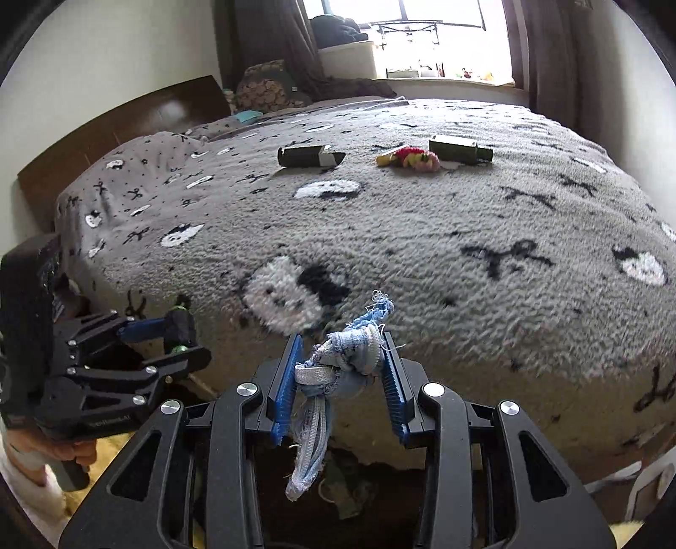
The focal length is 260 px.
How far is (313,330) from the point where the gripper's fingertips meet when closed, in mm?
59

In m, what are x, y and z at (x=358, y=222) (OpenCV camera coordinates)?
(0.022, -0.057, 0.262)

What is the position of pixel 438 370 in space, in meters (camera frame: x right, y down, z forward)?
(0.064, 0.059, 0.149)

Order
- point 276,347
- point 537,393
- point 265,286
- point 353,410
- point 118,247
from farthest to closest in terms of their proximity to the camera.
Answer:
point 118,247 > point 265,286 > point 276,347 > point 353,410 > point 537,393

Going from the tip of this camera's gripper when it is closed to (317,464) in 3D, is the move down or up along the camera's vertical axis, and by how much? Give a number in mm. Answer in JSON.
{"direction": "down", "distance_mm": 32}

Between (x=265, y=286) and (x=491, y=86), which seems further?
(x=491, y=86)

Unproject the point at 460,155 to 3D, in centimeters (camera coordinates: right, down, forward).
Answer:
(19.3, -19.1, 34.3)

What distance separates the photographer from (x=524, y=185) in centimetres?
26.8

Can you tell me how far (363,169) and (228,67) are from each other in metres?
1.971

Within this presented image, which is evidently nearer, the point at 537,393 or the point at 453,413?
the point at 453,413

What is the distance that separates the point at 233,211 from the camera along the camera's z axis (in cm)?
35.1

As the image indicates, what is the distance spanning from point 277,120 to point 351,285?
1195 mm

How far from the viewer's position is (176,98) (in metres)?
1.108

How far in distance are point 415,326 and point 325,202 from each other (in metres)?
0.205

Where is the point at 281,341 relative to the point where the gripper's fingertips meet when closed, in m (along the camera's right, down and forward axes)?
(-0.044, 0.012, 0.063)

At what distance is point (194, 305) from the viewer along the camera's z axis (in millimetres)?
235

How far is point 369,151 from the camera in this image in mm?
441

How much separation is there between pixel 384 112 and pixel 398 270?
2.602 ft

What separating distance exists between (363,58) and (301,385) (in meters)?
1.925

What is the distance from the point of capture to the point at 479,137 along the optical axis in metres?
0.444

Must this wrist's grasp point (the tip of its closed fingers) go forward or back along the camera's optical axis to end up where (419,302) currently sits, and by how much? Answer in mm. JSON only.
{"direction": "forward", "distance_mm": 45}

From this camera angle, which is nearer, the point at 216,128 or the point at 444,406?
the point at 444,406

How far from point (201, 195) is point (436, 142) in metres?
0.462

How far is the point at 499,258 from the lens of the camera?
18.2cm

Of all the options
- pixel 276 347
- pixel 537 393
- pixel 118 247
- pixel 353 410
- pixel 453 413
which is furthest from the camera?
pixel 118 247

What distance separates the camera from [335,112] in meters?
0.928

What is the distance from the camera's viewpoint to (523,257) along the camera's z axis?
176 mm
